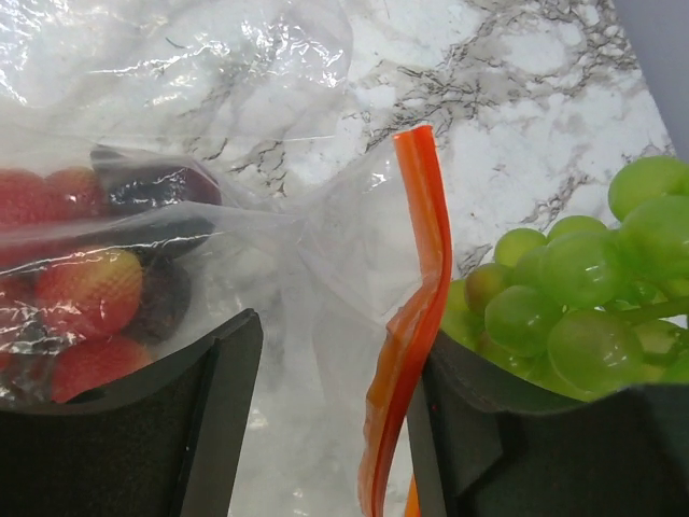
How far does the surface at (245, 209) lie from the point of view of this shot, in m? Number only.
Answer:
0.259
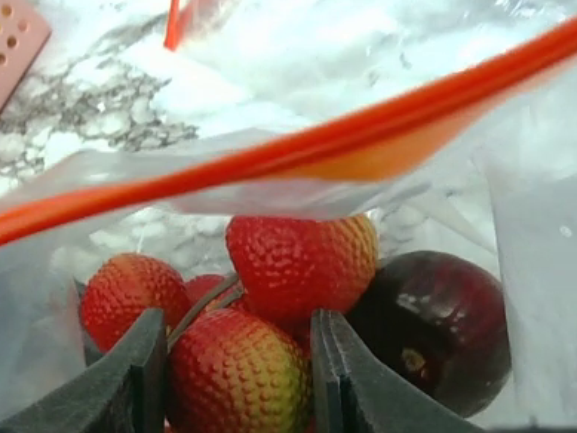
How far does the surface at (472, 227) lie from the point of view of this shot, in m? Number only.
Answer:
0.261
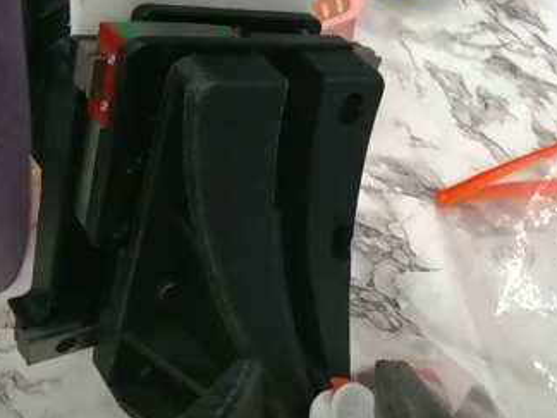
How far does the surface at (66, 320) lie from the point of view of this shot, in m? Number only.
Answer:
0.180
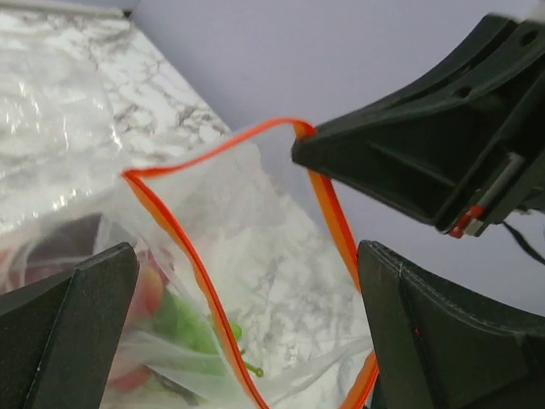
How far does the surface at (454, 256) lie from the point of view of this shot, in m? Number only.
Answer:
0.681
